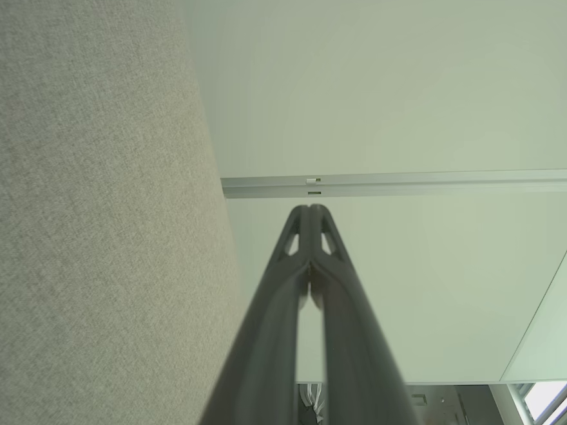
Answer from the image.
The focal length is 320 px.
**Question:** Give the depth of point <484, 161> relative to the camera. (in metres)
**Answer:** 0.653 m.

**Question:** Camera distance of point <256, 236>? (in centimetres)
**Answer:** 83.4 cm.

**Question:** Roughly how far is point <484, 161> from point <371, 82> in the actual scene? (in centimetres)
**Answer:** 31.2 cm.

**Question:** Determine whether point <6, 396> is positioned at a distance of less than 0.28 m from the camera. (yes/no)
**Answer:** Yes.

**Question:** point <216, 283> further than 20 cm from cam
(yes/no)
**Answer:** Yes.

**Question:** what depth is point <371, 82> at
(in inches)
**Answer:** 22.8 in.

